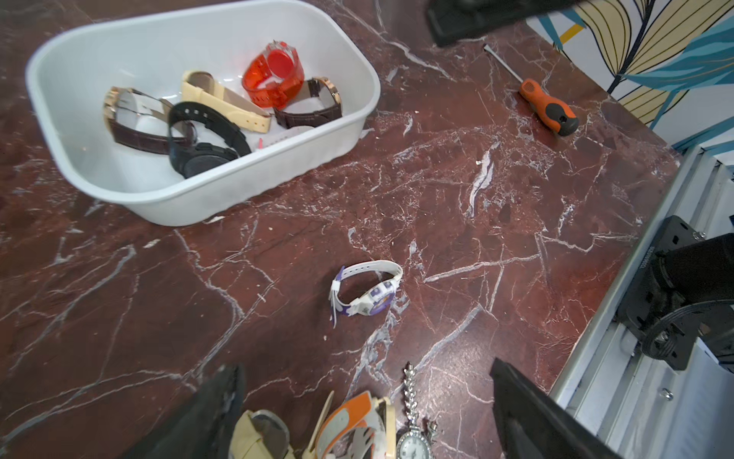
How far is the white-and-purple watch @ column 378, row 298 in front of your fingers, counting only the direction they point in metres?
0.09m
How far is the beige watch @ column 202, row 90 in front of your fingers, counting only the direction they point in metres?
0.20m
How far is the white storage box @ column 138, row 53 in front of your fingers, counting only the direction they point in metres?
0.20m
How far is the translucent orange watch @ column 273, row 72 in front of your fingers, counting only the direction they point in metres?
0.26m
How should I move — left/right, up/down — so the gripper aims at the translucent orange watch @ column 273, row 72 in metres?
left by 0.10m and up by 0.10m
Based on the wrist camera, what up or down move of the end effector aligns it with the white storage box in metres?
up by 0.12m
Lateral offset, tool tip to the white-and-purple watch @ column 378, row 298 in metres?
right by 0.01m
Find the gripper displacement, left-right and up-down in the camera view, that aligns it with the beige watch @ column 202, row 90. I need it in metres.
left by 0.15m and up by 0.09m
